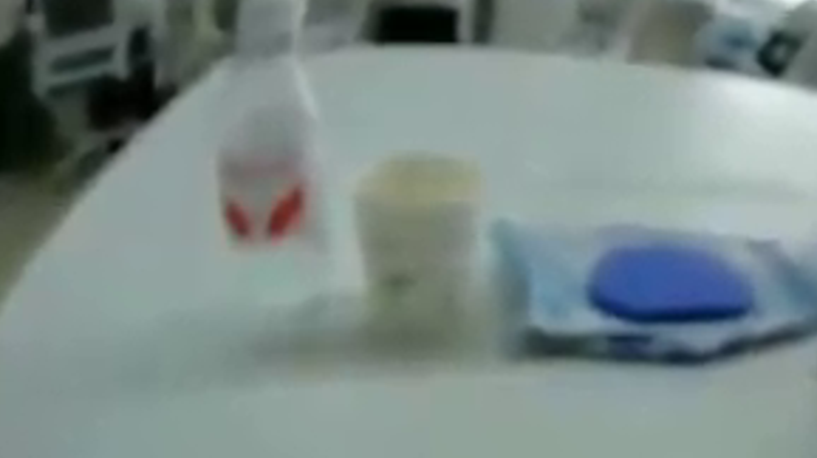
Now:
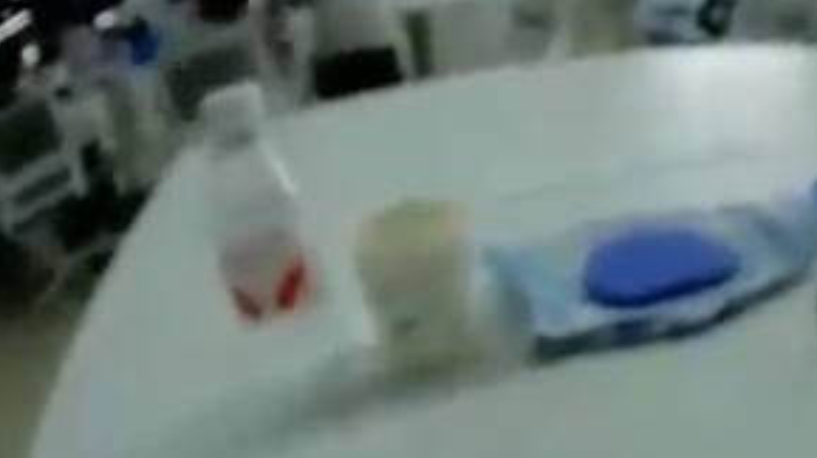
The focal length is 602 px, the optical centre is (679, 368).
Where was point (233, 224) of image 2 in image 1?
[241, 132]
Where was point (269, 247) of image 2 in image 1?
[273, 165]
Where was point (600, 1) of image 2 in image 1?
[668, 14]
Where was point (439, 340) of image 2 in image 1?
[430, 307]
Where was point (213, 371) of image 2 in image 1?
[191, 283]
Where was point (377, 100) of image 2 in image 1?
[424, 54]
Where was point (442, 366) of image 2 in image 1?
[424, 335]
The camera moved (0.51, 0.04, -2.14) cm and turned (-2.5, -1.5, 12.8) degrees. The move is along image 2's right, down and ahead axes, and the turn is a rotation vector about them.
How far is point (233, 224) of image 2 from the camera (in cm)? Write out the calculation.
Match in image 1: (241, 132)
Lens distortion: too large to triangulate
Depth by eye ~ 21.4 cm
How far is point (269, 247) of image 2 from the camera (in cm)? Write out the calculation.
Match in image 1: (273, 165)
Lens distortion: too large to triangulate
Depth by eye ~ 22.9 cm
